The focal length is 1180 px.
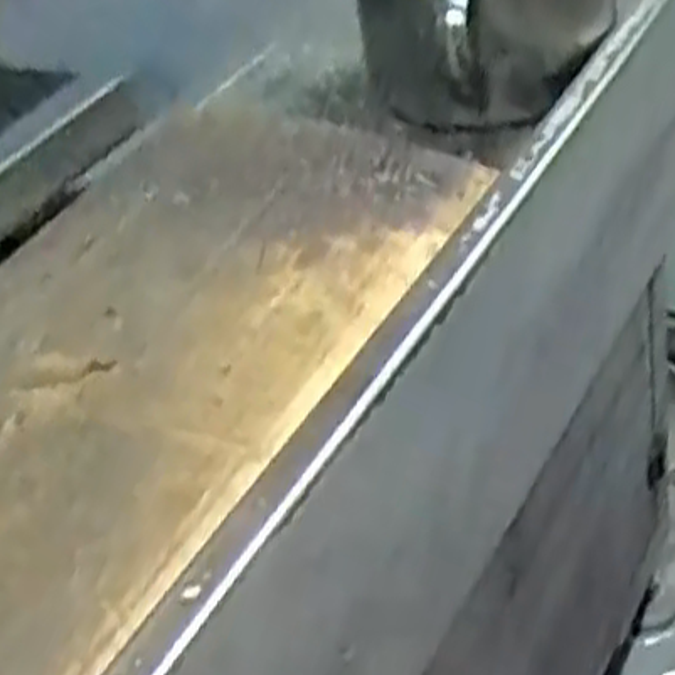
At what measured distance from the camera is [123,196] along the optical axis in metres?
0.528

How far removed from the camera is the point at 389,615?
43.4 centimetres

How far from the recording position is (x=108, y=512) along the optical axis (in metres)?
0.382

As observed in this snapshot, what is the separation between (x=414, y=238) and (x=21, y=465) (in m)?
0.180

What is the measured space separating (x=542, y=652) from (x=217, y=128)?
61.4 cm

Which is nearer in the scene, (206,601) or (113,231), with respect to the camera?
(206,601)

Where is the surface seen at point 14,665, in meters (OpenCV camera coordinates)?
(-0.093, 0.095, 0.345)

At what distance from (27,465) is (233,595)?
0.108 meters

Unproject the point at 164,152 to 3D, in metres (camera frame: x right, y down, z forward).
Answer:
(-0.079, -0.085, 0.558)

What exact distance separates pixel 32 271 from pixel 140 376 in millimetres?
83

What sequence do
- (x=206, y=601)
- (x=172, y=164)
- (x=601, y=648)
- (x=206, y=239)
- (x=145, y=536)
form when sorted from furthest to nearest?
(x=601, y=648), (x=172, y=164), (x=206, y=239), (x=145, y=536), (x=206, y=601)

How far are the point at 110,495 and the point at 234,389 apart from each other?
6.1cm

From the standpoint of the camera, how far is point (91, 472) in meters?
0.400

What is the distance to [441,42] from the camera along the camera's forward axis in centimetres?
53.9

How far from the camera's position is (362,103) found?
0.637 meters

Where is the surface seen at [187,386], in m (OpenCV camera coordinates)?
(-0.053, 0.018, 0.429)

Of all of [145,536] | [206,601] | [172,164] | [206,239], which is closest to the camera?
[206,601]

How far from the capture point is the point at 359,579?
0.404m

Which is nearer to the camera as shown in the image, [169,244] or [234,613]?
[234,613]

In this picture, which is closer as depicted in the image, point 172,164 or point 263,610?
point 263,610

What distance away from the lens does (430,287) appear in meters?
0.437

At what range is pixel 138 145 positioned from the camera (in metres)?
0.559

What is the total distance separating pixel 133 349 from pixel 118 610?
0.122 metres
